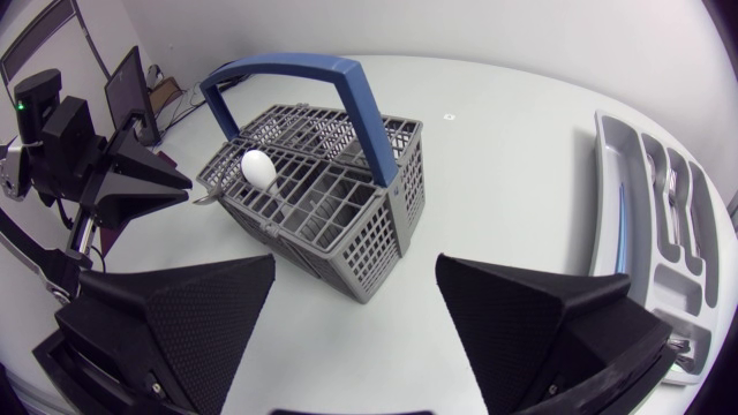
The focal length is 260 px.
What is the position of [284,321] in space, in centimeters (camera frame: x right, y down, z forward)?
(-8.2, 14.0, 25.7)

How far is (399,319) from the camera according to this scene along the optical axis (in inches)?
9.13

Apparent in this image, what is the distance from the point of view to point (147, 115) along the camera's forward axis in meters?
0.679

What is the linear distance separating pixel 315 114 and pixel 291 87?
0.472 m

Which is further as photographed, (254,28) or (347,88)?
(254,28)

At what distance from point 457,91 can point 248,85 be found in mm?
708

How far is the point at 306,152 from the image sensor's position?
9.23 inches

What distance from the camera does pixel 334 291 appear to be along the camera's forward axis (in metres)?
0.268

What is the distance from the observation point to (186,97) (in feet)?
3.623

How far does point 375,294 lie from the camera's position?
0.256 metres

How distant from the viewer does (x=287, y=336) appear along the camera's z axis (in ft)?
0.799

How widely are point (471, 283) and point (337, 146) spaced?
0.807ft

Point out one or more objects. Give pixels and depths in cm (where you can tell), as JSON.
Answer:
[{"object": "basket", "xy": [369, 243], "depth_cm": 20.5}, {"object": "organizer", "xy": [611, 208]}]

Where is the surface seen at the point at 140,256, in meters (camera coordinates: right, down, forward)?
(-0.449, 0.128, 0.389)

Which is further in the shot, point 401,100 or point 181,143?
point 181,143

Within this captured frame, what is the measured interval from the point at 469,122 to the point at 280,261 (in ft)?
1.168

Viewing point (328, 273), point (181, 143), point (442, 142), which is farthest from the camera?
point (181, 143)

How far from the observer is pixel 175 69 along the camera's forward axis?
154.0cm
